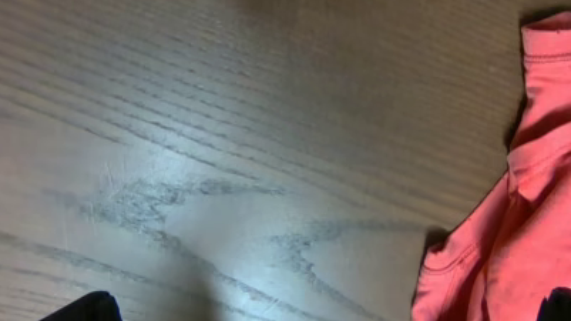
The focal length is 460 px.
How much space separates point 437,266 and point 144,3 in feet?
0.725

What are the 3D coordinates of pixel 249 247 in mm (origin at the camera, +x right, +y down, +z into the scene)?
(-20, 50, 274)

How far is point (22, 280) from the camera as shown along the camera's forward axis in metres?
0.273

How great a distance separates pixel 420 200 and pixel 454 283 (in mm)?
62

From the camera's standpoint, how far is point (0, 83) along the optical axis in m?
0.237

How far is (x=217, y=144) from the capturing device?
25.3 cm

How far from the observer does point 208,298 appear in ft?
0.930

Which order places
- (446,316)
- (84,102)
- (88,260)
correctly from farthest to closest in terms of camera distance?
1. (446,316)
2. (88,260)
3. (84,102)

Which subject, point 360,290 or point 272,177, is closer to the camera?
point 272,177

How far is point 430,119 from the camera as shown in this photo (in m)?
0.254

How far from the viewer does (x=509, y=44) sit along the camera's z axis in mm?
242

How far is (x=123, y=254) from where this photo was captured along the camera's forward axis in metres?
0.271

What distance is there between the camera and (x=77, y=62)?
9.26 inches

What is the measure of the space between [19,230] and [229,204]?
0.369ft

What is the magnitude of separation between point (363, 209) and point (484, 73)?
4.05 inches

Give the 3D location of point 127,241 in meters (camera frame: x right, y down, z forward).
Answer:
(-0.087, 0.045, 0.269)

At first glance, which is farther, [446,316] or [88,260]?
[446,316]

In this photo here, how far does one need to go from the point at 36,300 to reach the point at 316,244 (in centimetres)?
16.2

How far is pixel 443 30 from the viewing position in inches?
9.37

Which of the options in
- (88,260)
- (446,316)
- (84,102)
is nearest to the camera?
(84,102)

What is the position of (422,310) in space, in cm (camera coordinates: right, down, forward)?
(8.9, 9.7, 29.4)

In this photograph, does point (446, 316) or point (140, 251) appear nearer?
point (140, 251)
